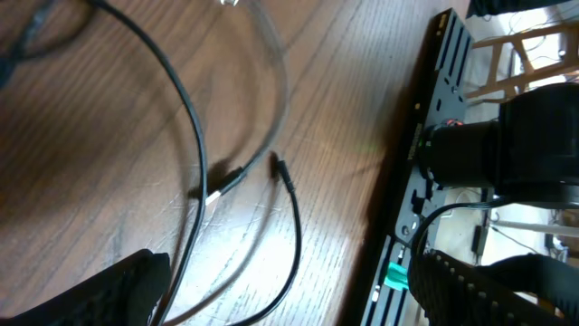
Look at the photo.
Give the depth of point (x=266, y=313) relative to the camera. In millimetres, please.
around 220 millimetres

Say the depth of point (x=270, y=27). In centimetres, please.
around 24.1 centimetres

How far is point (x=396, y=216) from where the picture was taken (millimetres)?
around 279 millimetres

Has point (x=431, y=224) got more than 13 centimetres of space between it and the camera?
yes

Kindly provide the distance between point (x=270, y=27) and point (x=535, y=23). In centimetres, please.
around 330.0 centimetres

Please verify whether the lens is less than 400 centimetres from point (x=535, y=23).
yes

